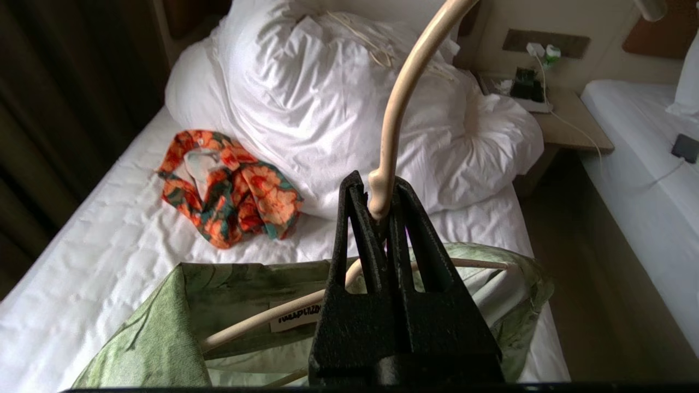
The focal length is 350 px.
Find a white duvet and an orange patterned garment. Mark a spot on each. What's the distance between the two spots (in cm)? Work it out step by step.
White duvet: at (297, 63), depth: about 82.6 cm
Orange patterned garment: at (251, 202), depth: about 83.3 cm
Difference in the image plane: about 34.4 cm
Depth difference = 83.3 - 82.6 = 0.7 cm
Total distance = sqrt(difference in the image plane^2 + depth difference^2) = sqrt(34.4^2 + 0.7^2) = 34.4 cm
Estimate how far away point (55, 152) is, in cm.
139.3
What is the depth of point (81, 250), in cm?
80.9
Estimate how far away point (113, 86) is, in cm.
166.1
